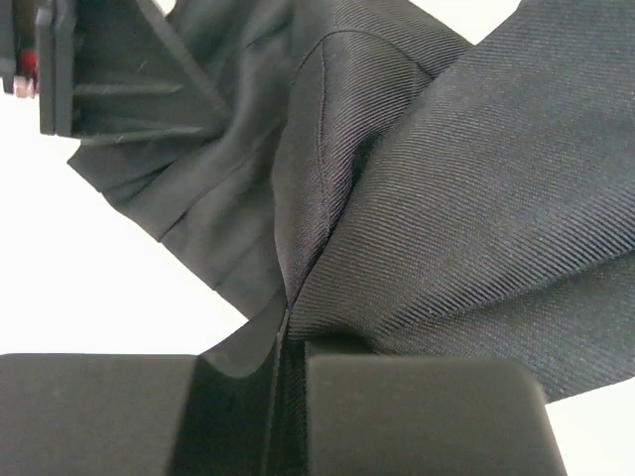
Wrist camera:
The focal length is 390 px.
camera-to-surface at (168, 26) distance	16 cm
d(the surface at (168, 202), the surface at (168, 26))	10 cm
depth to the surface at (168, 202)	23 cm
